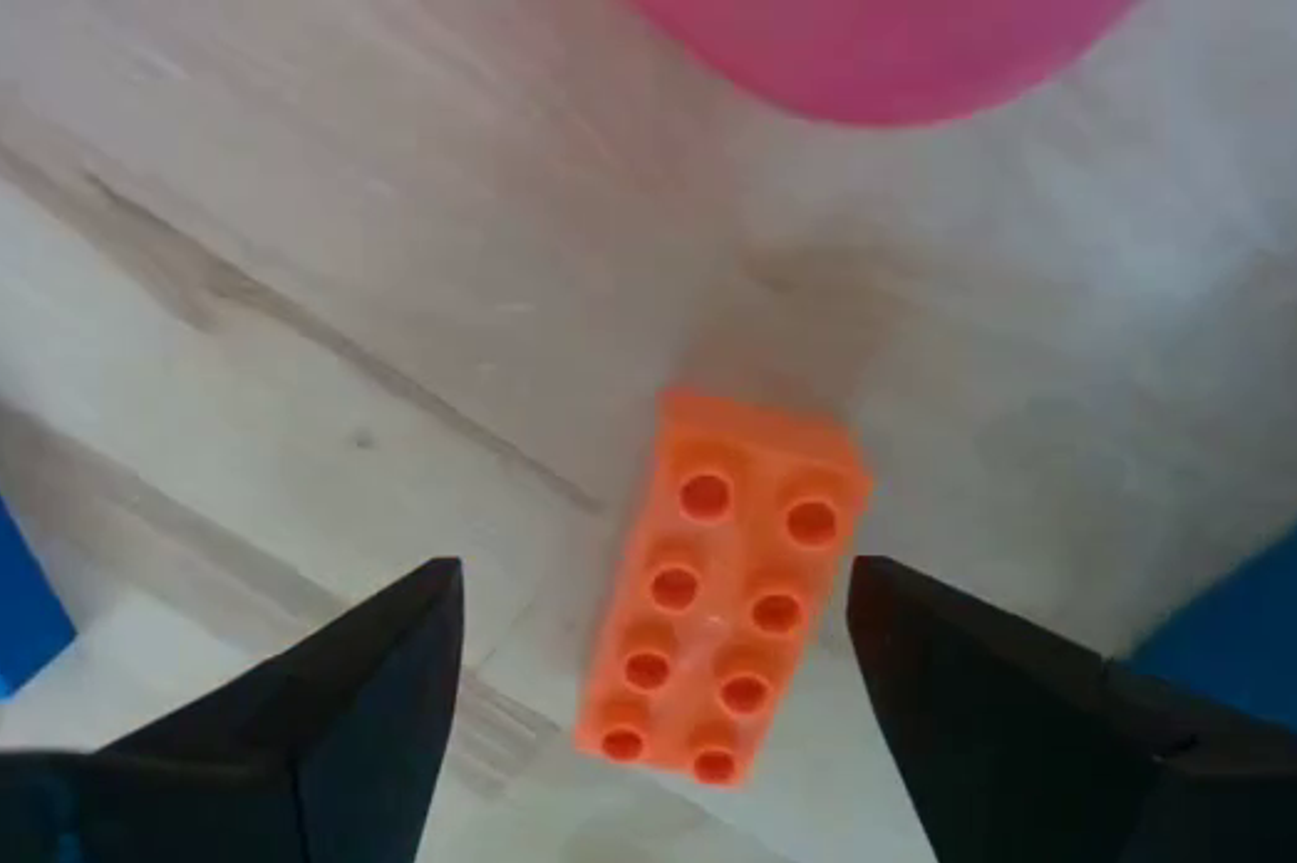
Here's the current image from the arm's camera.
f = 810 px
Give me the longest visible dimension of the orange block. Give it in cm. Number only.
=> 6
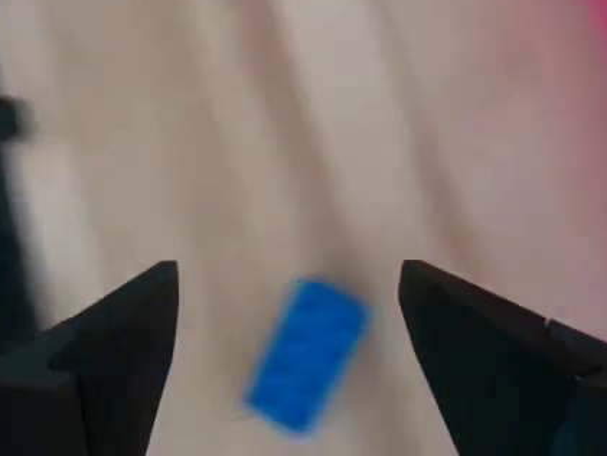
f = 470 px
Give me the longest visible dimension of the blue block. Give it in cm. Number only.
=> 7
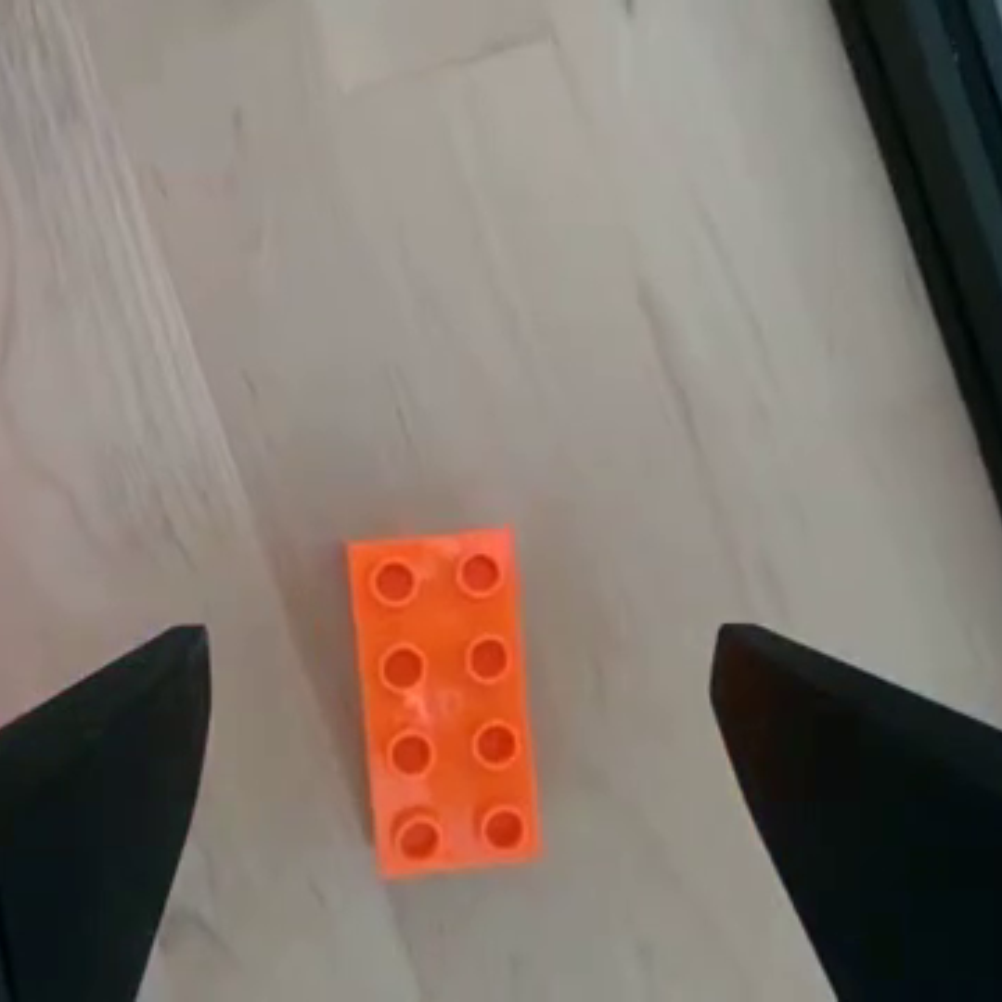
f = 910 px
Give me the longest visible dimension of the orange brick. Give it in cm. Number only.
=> 6
